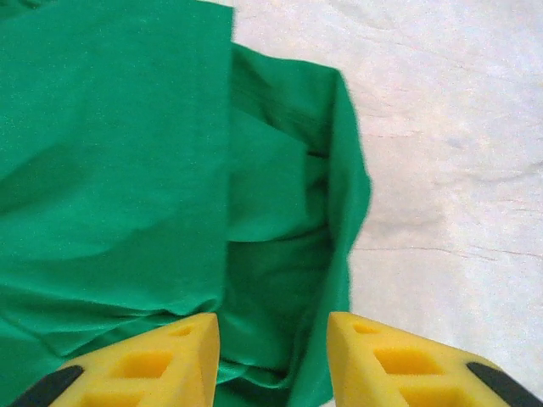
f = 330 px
> Let me know how far beyond the spot at 48,220 the shirt seen at 281,238 sits along the viewing direction. Give it in inches. Just the number.
2.0
> Could you estimate how far the spot at 512,361 is from the camera (inches)? Just the number.
8.5
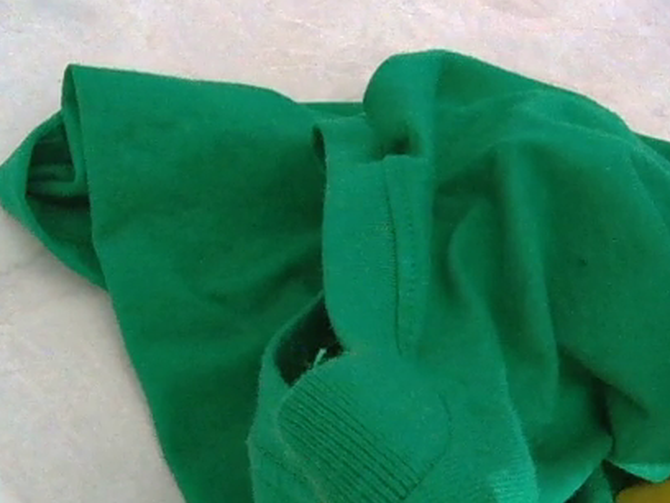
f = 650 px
> Could you estimate how far the spot at 186,334 is from the camera (inches)? Just the number.
8.6
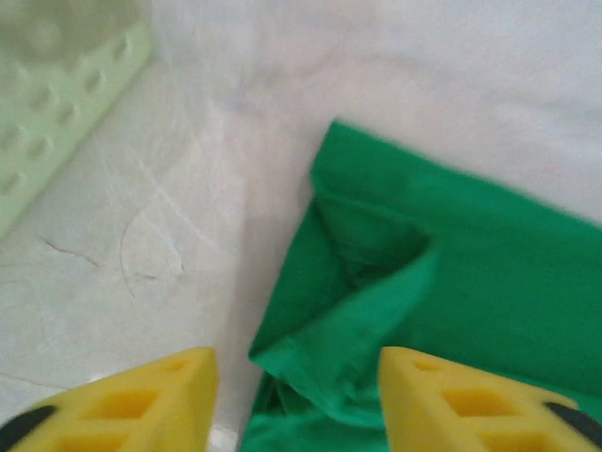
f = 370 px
> Could you estimate how far the spot at 373,311 is from the camera (inches)? Just the number.
5.4
